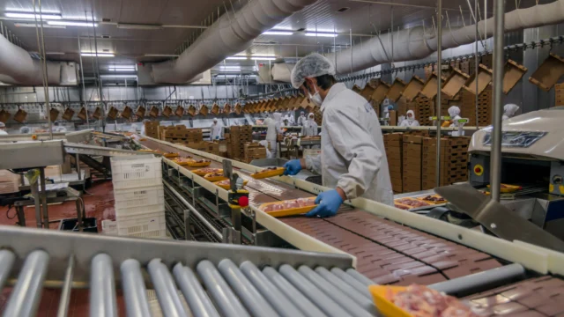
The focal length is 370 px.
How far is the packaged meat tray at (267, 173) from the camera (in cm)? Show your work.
Edges: (251, 175), (284, 170)
Physical size ≈ 24.6 cm
Size in the image = √((284 - 251)² + (175 - 170)²) = 33 px
Depth = focal length · physical size / size in the image = 370 · 24.6 / 33 = 275.8 cm
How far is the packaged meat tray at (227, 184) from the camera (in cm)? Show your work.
Edges: (212, 182), (247, 182)
Physical size ≈ 24.9 cm
Size in the image = 247 - 212 = 35 px
Depth = focal length · physical size / size in the image = 370 · 24.9 / 35 = 263.2 cm
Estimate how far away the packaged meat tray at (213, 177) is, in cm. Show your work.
Edges: (203, 178), (224, 176)
Physical size ≈ 17.1 cm
Size in the image = √((224 - 203)² + (178 - 176)²) = 21 px
Depth = focal length · physical size / size in the image = 370 · 17.1 / 21 = 301.3 cm
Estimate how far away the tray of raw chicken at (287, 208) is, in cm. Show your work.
Edges: (258, 207), (315, 200)
Physical size ≈ 27.4 cm
Size in the image = √((315 - 258)² + (207 - 200)²) = 57 px
Depth = focal length · physical size / size in the image = 370 · 27.4 / 57 = 177.9 cm
